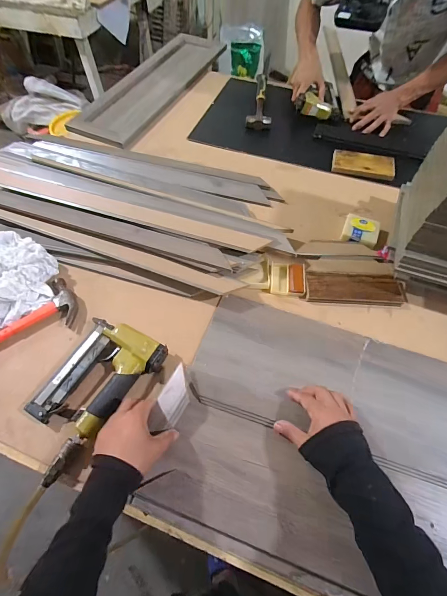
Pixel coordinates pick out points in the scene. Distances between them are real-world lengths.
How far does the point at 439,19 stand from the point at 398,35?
0.09m

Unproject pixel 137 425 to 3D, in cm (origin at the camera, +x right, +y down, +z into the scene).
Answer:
(-10.9, 16.2, 38.7)

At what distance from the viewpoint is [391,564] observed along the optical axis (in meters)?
0.30

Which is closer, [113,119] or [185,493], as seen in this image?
[185,493]

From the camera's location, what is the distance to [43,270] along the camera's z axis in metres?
0.59

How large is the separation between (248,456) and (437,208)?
1.495 ft

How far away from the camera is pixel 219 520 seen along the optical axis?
400mm

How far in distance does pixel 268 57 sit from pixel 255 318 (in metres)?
2.09

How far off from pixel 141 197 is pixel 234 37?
178.7 centimetres

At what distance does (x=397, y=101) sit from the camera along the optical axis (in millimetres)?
837

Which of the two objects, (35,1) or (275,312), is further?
(35,1)

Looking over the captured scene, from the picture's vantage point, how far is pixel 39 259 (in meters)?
0.58

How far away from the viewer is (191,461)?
431mm

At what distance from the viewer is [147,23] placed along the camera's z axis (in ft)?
6.35

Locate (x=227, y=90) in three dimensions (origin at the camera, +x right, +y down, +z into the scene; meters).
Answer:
(0.014, -0.666, 0.978)

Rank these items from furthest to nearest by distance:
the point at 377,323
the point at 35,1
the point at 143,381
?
the point at 35,1, the point at 377,323, the point at 143,381

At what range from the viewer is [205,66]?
3.439 ft

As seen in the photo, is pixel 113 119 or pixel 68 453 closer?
pixel 68 453

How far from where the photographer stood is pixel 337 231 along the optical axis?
68.3 centimetres

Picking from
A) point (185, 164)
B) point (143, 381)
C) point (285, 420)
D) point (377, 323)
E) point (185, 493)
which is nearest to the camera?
point (185, 493)

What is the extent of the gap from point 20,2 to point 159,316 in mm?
1851

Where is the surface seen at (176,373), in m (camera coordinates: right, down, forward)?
(-0.072, 0.118, 0.474)

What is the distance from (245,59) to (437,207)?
1.81m
